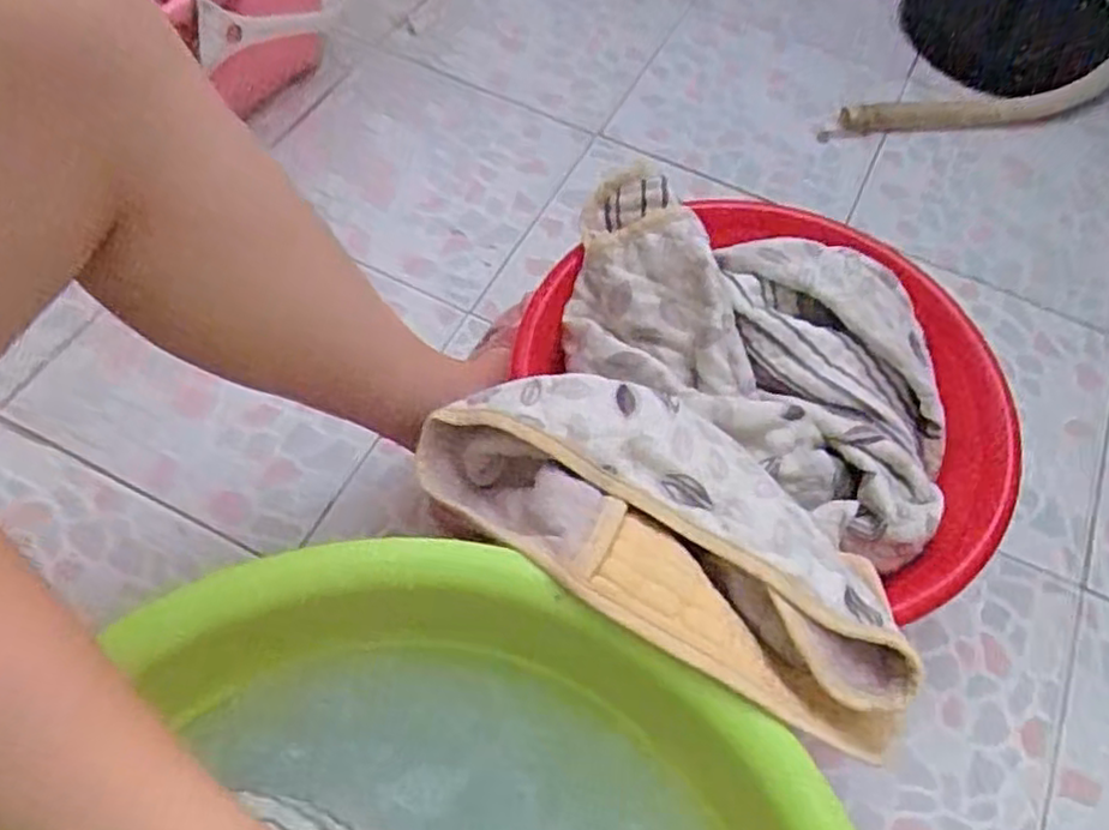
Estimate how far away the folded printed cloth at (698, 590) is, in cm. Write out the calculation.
Opposite edges: (430, 416), (903, 718)
Real size: about 34.9 cm
Size in pixels = sqrt((903 - 430)^2 + (718 - 416)^2) = 561 px
Focal length: about 830 px
Depth = focal length * real size / size in pixels = 830 * 34.9 / 561 = 51.6 cm
